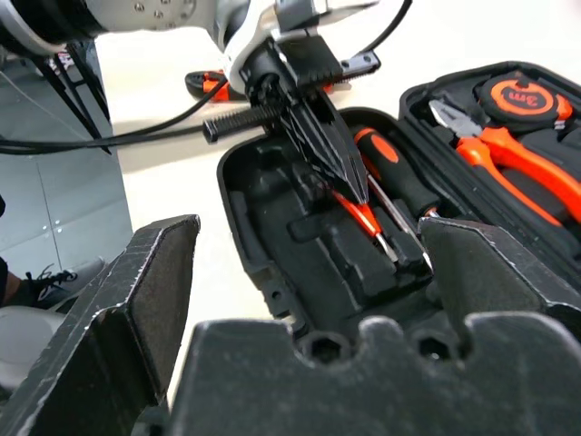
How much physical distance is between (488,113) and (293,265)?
0.188 meters

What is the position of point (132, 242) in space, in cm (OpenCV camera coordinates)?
(-3.1, 0.5, 7.2)

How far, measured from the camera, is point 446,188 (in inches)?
9.05

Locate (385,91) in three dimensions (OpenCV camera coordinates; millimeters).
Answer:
(89, -114, 326)

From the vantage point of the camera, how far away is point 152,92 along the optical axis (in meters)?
0.360

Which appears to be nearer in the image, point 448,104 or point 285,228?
point 285,228

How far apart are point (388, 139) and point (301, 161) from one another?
67mm

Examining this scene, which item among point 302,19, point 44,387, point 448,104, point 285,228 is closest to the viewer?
point 44,387

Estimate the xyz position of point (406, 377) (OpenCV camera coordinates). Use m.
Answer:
(0.015, 0.020, 0.045)

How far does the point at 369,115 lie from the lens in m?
0.272

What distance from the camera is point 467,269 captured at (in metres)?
0.079

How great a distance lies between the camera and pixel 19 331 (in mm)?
300

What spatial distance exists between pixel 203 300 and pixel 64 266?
3.657ft

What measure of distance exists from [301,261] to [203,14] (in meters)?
0.176

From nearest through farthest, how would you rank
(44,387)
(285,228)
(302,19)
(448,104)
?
1. (44,387)
2. (302,19)
3. (285,228)
4. (448,104)

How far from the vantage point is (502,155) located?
9.51 inches

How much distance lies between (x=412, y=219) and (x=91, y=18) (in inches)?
9.50

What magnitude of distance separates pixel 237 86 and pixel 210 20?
0.050 m

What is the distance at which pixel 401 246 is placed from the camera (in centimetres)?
20.5

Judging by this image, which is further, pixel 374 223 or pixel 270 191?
pixel 270 191

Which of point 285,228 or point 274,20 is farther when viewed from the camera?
point 285,228

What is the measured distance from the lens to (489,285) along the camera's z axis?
0.071 metres

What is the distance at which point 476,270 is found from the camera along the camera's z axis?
7.5 cm
